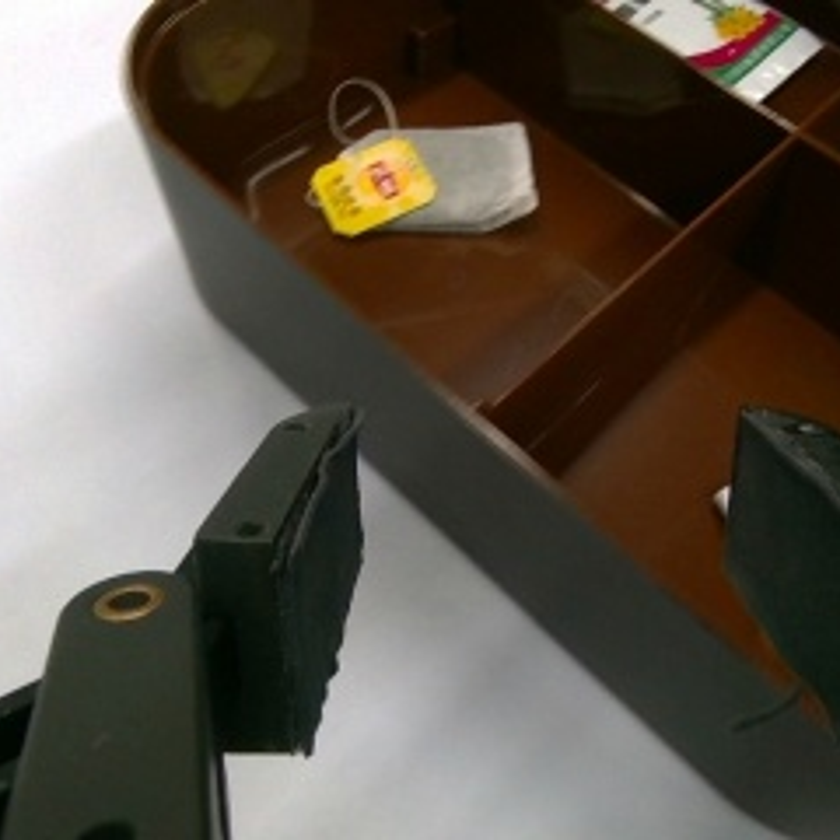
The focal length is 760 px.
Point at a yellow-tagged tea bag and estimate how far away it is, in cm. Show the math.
Location: (372, 183)
Opposite edges: (323, 210), (420, 161)
Size in pixels = √((420 - 323)² + (210 - 161)²) = 109 px
Real size ≈ 3.2 cm
Distance = focal length · real size / size in pixels = 760 · 3.2 / 109 = 22.3 cm
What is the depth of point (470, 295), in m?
0.214
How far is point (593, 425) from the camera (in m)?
0.197
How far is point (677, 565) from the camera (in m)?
0.184
